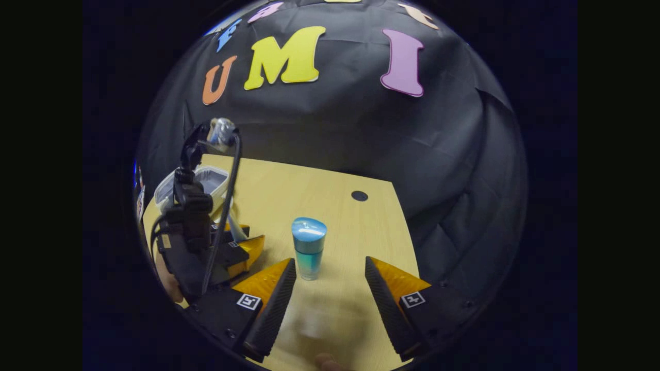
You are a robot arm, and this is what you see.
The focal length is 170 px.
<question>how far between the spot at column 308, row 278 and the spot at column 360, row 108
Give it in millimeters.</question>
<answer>613 mm</answer>
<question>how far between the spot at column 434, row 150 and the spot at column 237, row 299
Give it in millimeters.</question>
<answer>755 mm</answer>
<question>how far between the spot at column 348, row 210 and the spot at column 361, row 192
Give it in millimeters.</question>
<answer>124 mm</answer>
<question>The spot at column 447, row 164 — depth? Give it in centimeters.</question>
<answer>58.8 cm</answer>
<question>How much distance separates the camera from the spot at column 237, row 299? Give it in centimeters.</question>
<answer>6.9 cm</answer>
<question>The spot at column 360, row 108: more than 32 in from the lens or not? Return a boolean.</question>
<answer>false</answer>
